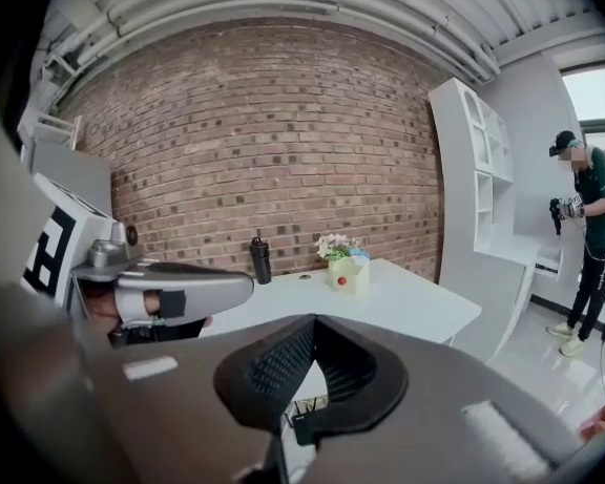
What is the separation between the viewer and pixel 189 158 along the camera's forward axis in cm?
65.5

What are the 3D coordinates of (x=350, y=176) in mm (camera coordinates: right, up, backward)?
(251, 348, -783)

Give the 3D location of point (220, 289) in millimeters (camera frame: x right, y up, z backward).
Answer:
(-56, -32, -101)

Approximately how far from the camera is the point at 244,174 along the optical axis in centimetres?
71.2

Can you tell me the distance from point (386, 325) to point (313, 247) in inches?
20.80

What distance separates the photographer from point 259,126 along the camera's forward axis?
67.4 centimetres

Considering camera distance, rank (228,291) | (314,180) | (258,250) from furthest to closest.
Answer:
(314,180) → (258,250) → (228,291)

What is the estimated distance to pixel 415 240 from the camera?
0.920m

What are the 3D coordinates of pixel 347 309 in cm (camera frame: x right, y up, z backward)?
(14.0, -21.6, -47.3)

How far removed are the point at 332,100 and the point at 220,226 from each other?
35.40 inches

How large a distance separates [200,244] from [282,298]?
1.672 ft

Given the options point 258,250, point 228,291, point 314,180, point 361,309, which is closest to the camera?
point 228,291

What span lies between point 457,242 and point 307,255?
997 millimetres

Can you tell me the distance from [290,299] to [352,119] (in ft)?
3.163

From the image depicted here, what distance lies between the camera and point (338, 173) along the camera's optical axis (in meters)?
0.772

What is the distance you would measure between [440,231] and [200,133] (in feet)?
5.424

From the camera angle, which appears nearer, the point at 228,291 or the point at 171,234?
the point at 228,291

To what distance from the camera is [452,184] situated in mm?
742

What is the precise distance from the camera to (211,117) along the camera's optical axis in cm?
62.7

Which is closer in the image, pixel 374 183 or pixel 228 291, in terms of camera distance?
pixel 228 291

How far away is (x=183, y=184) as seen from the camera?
67.5cm

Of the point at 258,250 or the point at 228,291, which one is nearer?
the point at 228,291

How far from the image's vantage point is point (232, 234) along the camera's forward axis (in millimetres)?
757
